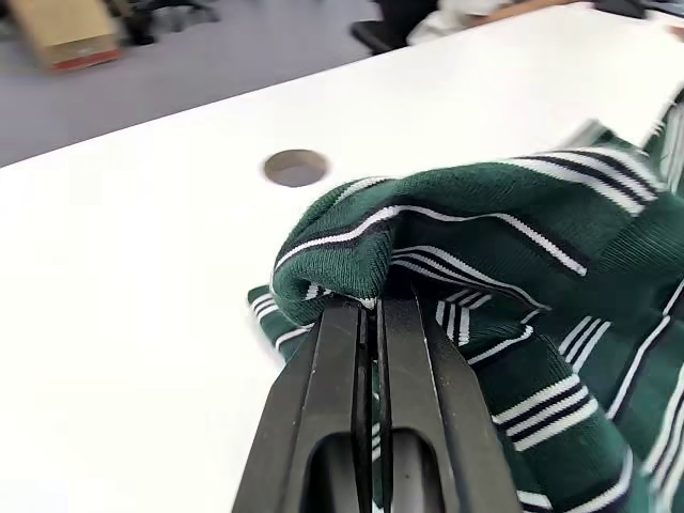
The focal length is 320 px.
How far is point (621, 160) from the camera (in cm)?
7.5
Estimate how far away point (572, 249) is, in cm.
8.7
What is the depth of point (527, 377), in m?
0.10
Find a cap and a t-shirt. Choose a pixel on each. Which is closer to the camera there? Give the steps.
Cap: at (294, 167), depth ≈ 28.3 cm
T-shirt: at (501, 234), depth ≈ 8.3 cm
Comparison: 8.3 < 28.3
Closer to the camera: t-shirt
